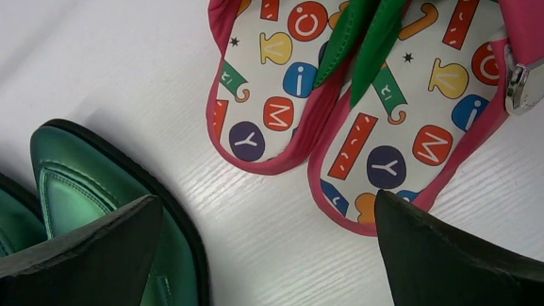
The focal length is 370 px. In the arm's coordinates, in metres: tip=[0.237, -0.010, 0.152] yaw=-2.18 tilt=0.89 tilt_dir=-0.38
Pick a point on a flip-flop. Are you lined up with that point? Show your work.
Flip-flop: pixel (438, 80)
Spot straight below the gripper: (311, 181)
Offset right in the image ≈ 0.078 m
Offset up in the image ≈ 0.060 m
Image right, in the arm's axes = (cos(yaw), sin(yaw)) = (cos(-2.18), sin(-2.18)) = (-0.572, -0.820)
Image up, in the arm's axes = (-sin(yaw), cos(yaw)) = (0.820, -0.572)
Move = offset right × image right + offset up × image up = 0.078 × (-0.572, -0.820) + 0.060 × (0.820, -0.572) = (0.005, -0.098) m
New position = tip + move = (0.237, -0.010) + (0.005, -0.098) = (0.242, -0.108) m
Length of the move = √(0.005² + (-0.098)²) = 0.098 m
Lined up (within 0.02 m)? 0.098 ≥ 0.02, so no
